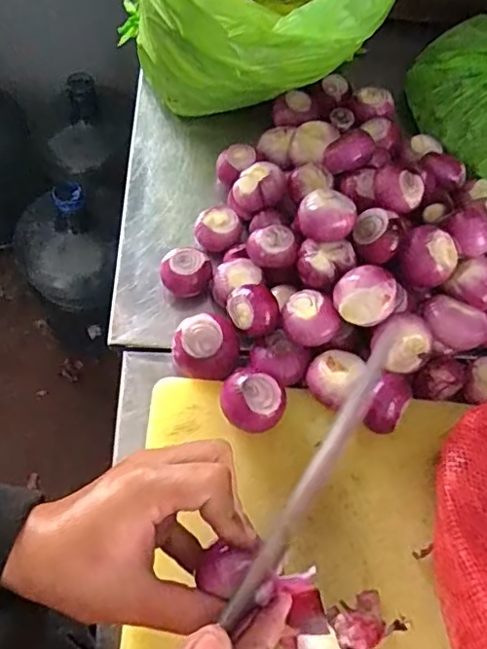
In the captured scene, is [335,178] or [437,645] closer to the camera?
[437,645]

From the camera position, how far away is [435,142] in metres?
0.637

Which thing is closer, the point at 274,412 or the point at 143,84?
the point at 274,412

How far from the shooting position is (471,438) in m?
0.465

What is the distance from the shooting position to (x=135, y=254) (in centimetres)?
60.1

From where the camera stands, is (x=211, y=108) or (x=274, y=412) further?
(x=211, y=108)

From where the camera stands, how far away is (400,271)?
52.9 centimetres

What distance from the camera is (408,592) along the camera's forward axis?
0.476 m

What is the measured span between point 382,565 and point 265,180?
1.172 ft

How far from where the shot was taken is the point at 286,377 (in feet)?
1.714

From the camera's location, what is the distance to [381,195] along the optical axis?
21.24 inches

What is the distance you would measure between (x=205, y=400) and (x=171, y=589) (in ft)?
0.692

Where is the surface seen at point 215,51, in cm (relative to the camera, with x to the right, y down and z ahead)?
(-2.7, -26.2, 54.3)

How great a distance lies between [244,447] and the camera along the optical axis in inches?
20.82

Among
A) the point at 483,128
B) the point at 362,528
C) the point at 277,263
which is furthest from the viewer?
the point at 483,128

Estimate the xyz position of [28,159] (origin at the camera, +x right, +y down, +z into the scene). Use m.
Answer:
(-0.460, -0.356, 1.199)

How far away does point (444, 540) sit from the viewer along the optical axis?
452mm

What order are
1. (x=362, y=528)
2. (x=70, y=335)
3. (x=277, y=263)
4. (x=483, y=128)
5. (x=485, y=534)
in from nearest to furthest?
(x=485, y=534) < (x=362, y=528) < (x=277, y=263) < (x=483, y=128) < (x=70, y=335)

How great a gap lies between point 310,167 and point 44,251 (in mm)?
660

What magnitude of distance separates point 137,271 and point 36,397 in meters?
0.843

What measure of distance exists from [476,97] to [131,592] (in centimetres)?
57.3

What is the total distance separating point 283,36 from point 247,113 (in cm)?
15.7

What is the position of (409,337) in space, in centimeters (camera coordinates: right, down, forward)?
(13.6, 0.9, 49.8)
